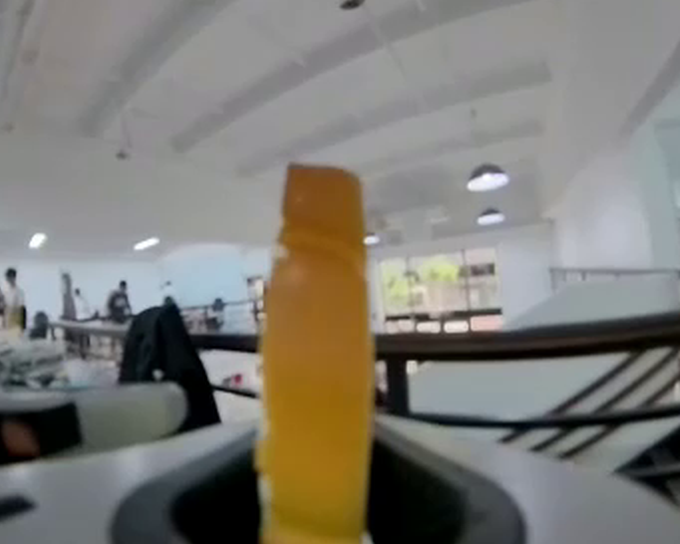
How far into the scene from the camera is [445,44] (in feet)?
9.15

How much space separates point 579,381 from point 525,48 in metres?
3.54

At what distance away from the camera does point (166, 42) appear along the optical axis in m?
2.19

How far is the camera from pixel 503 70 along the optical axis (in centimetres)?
317.6

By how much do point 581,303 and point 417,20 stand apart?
115.71 inches

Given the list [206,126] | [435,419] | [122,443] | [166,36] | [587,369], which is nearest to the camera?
[122,443]

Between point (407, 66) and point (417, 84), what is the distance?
0.39 m

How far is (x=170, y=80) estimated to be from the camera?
9.135 ft

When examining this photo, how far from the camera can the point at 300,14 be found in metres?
2.35

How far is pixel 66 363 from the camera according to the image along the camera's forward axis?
1183 millimetres

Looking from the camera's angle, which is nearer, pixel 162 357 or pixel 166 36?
pixel 162 357

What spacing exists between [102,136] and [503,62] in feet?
17.50

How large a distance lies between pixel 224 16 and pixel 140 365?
9.125 ft

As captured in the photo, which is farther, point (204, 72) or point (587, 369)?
point (204, 72)

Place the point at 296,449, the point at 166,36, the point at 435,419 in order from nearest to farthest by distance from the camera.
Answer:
the point at 296,449
the point at 435,419
the point at 166,36

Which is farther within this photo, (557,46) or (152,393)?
(557,46)

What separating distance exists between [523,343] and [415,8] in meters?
3.31

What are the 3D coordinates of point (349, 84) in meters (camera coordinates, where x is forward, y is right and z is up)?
(3.426, 0.154, 2.364)

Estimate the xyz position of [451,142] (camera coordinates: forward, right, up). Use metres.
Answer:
(4.630, 1.869, 2.139)

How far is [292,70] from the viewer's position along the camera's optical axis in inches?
123.66

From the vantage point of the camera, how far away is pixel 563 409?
1570 mm

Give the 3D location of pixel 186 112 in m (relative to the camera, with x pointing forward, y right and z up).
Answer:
(3.450, -2.040, 2.171)

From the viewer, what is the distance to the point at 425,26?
2.47 meters
